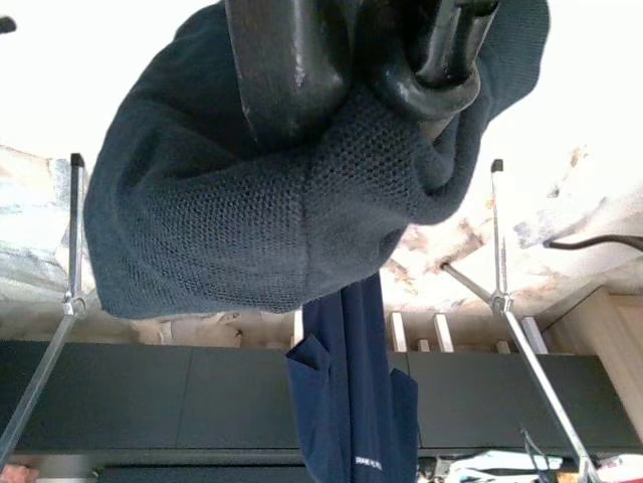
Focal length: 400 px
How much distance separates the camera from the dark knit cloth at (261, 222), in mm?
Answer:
68 mm
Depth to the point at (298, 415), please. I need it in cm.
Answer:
67 cm
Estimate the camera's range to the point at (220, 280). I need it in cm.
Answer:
9 cm
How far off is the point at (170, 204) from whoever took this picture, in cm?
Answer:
8 cm
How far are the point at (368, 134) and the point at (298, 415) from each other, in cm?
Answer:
68 cm
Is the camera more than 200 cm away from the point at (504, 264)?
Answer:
Nope
